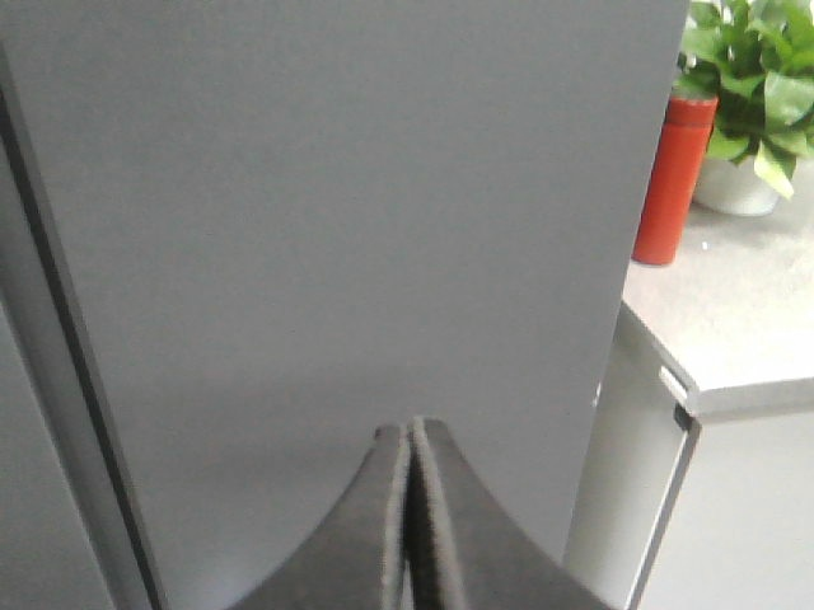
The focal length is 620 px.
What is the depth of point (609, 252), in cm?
54.0
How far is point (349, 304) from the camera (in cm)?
51.5
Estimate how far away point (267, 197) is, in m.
0.458
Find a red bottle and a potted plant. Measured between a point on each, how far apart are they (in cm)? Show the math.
Red bottle: at (674, 178), depth ≈ 78.8 cm
Potted plant: at (751, 89), depth ≈ 83.8 cm
Offset in the image plane ≈ 17.7 cm
Depth offset = 83.8 - 78.8 = 5.0 cm
Total distance = sqrt(offset in the image plane^2 + depth offset^2) = sqrt(17.7^2 + 5.0^2) = 18.4 cm
